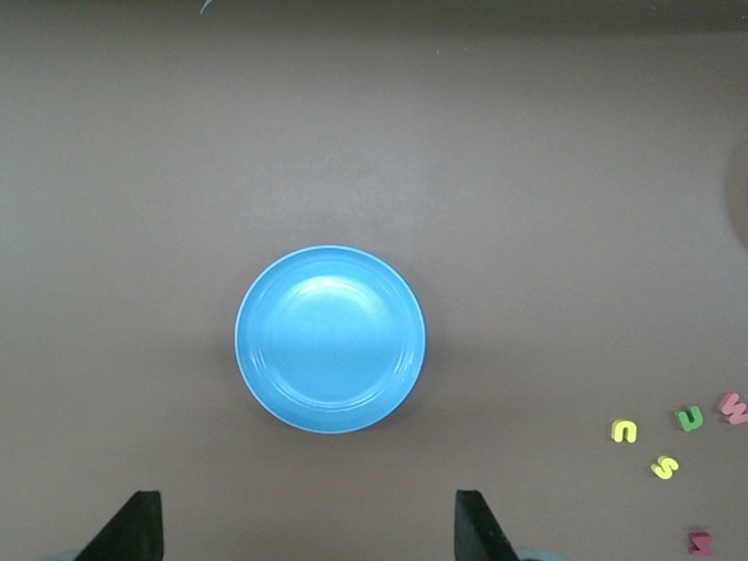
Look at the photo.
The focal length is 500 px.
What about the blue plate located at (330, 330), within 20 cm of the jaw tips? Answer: No.
